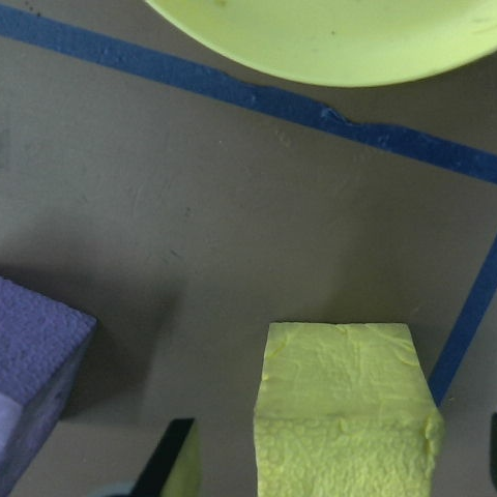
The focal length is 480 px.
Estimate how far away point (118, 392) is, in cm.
21.5
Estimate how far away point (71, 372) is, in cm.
19.7
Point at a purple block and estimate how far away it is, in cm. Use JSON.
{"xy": [29, 341], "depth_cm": 17.2}
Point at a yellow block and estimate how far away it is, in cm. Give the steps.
Position in the image: (349, 424)
Edges: (255, 410), (437, 410)
Span in the image = 437 - 255 = 182 px
Actual span: about 5.7 cm
Depth = focal length * actual span / span in the image = 480 * 5.7 / 182 = 15.0 cm
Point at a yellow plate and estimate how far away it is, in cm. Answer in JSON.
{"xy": [319, 41], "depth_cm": 15.8}
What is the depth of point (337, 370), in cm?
17.0
